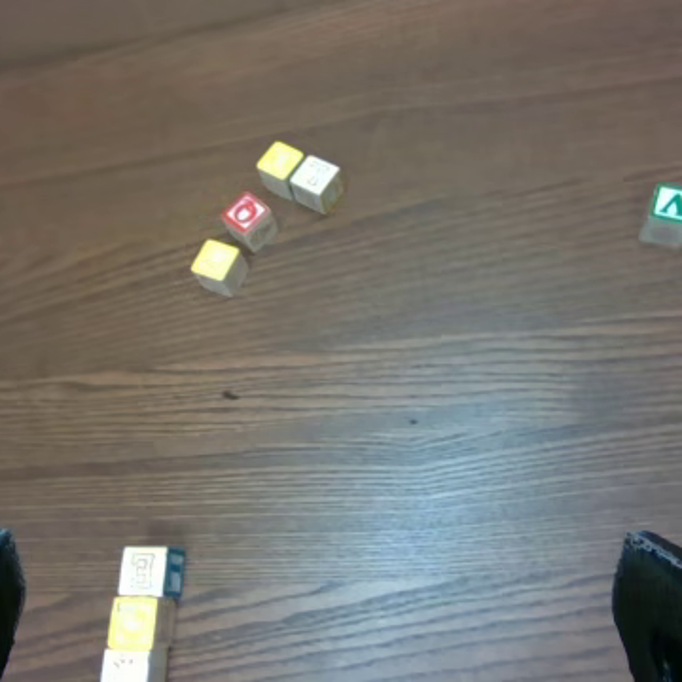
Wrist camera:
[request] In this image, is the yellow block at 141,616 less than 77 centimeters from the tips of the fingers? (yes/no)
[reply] yes
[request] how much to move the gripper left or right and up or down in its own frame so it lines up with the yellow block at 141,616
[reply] left 10.9 centimeters and down 24.4 centimeters
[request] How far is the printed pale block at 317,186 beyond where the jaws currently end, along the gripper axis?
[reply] approx. 41.7 centimeters
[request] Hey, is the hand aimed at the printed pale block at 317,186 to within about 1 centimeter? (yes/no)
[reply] no
